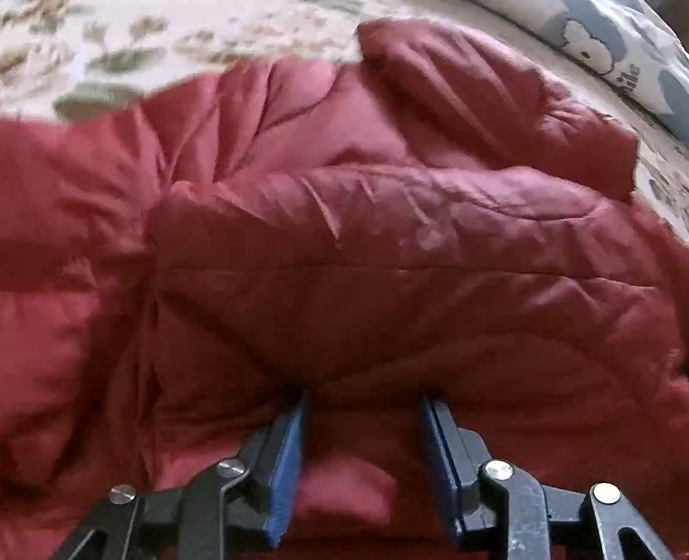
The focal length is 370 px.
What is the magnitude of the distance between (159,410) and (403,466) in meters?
0.07

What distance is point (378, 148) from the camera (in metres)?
0.16

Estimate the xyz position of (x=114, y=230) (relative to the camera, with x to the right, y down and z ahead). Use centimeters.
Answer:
(-7.7, -1.8, 10.8)

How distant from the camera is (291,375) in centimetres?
10.2

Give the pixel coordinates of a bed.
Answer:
[79, 30]

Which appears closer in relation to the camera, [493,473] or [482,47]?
[493,473]

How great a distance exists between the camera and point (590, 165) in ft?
0.69

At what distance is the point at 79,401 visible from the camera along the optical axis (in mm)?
88

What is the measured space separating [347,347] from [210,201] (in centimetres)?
5.4

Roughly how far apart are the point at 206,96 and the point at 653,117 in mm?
944

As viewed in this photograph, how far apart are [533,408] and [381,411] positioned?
0.05 metres

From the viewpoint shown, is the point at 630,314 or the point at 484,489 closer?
the point at 484,489

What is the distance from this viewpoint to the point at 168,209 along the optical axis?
0.10 meters

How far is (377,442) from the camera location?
101mm

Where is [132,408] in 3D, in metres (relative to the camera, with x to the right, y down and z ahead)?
(-0.063, 0.037, 0.093)

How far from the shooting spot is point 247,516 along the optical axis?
0.06 meters

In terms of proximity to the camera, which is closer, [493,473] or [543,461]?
[493,473]

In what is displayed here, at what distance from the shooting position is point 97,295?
9.9 centimetres
